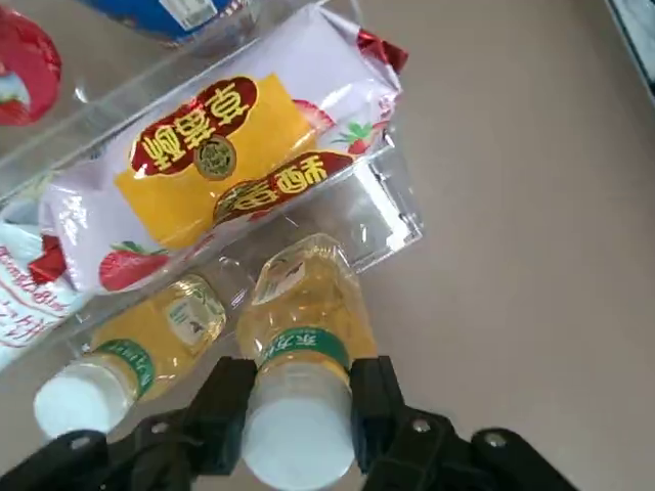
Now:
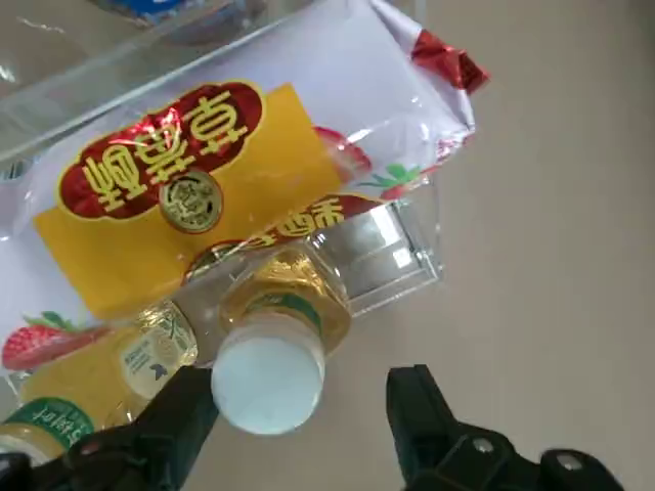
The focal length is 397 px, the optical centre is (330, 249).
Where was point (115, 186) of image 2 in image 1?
[164, 153]
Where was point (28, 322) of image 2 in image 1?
[113, 249]
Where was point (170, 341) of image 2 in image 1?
[203, 306]
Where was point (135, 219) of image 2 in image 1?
[179, 173]
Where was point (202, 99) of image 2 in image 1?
[217, 90]
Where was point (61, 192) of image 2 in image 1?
[130, 160]
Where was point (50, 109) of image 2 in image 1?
[115, 111]
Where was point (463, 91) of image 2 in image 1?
[389, 66]
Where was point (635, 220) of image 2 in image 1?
[594, 173]
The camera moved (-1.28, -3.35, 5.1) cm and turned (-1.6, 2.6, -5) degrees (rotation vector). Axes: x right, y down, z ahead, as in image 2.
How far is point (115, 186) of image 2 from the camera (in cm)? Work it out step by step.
Same point in image 1: (164, 153)
Lens distortion: small
With the camera's turn undone = (164, 153) rotated by (1.6, -2.6, 5) degrees = (151, 124)
Disparity in y = 124 − 186 = -62 px
Pixels from centre = 124 − 249 = -125 px
Depth = (focal length × move down − pixels from centre × move ahead) ÷ disparity = (397 × (-3.35) − (-125) × 5.1) ÷ (-62) = (-1329.95 − (-637.5)) ÷ (-62) = -692.45 ÷ (-62) = 11.2 cm
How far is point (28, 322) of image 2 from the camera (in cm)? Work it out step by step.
Same point in image 1: (113, 249)
Lens distortion: small
With the camera's turn undone = (113, 249) rotated by (1.6, -2.6, 5) degrees = (90, 218)
Disparity in y = 218 − 322 = -104 px
Pixels from centre = 218 − 249 = -31 px
Depth = (focal length × move down − pixels from centre × move ahead) ÷ disparity = (397 × (-3.35) − (-31) × 5.1) ÷ (-104) = (-1329.95 − (-158.1)) ÷ (-104) = -1171.85 ÷ (-104) = 11.3 cm
